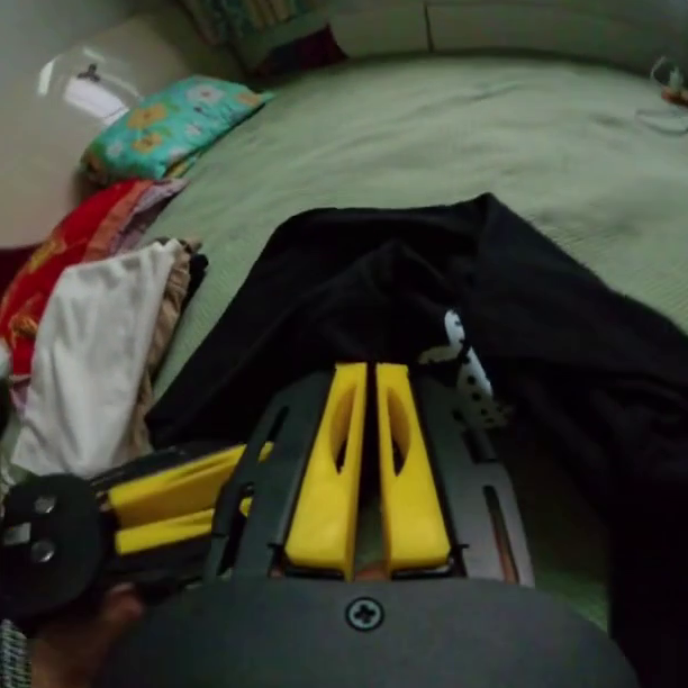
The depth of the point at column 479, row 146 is 0.42 meters.
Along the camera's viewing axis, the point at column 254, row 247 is 0.42 meters out.
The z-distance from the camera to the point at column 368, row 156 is 0.47 meters.
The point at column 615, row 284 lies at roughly 0.23 meters from the camera.
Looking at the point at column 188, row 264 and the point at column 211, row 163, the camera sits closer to the point at column 188, row 264.
